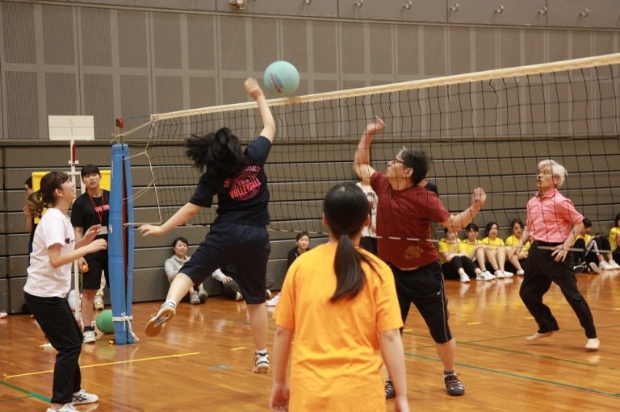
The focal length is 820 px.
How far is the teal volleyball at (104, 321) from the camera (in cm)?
844.5
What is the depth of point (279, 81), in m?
6.57
